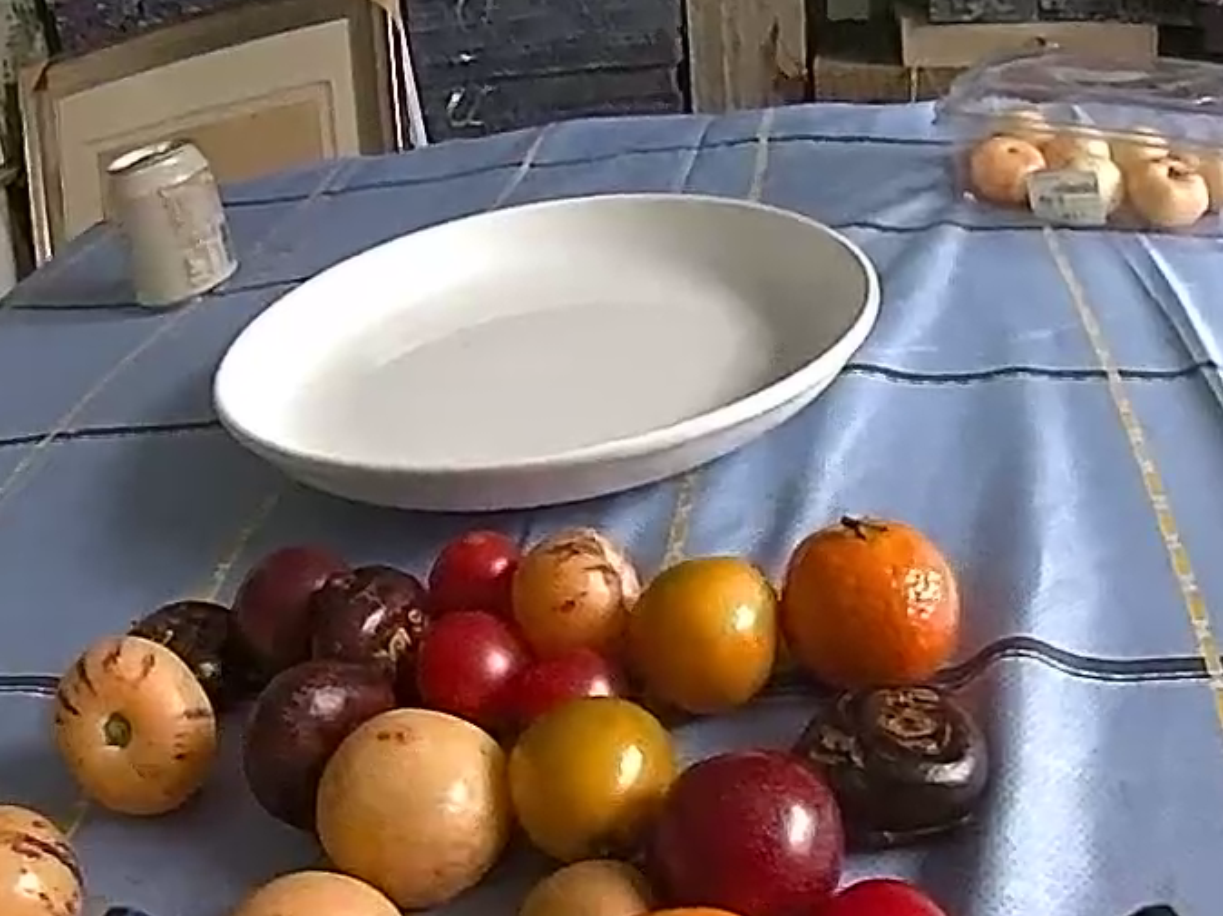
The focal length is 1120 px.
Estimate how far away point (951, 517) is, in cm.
33.5
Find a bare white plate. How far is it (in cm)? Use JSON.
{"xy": [557, 350], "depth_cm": 44.7}
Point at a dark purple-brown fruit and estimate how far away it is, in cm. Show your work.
Position in the image: (314, 702)
Edge pixels: (257, 800), (351, 664)
Apparent span = √((351 - 257)² + (800 - 664)²) = 165 px
Real span ≈ 4.0 cm
Depth = focal length · real span / apparent span = 1120 · 4.0 / 165 = 27.2 cm
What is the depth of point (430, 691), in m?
0.277
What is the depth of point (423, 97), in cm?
145.9
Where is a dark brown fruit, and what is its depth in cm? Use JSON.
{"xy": [215, 646], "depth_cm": 30.3}
